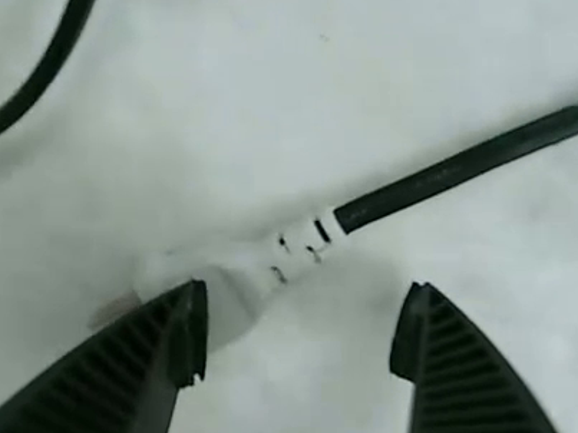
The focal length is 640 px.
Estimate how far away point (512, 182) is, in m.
0.132
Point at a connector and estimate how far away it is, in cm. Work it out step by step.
Position in the image: (244, 271)
Edges: (210, 246), (234, 339)
Size in pixels = √((234 - 210)² + (339 - 246)²) = 96 px
Real size ≈ 2.3 cm
Distance = focal length × real size / size in pixels = 640 × 2.3 / 96 = 15.3 cm
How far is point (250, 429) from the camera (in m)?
0.156
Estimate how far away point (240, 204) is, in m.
0.139
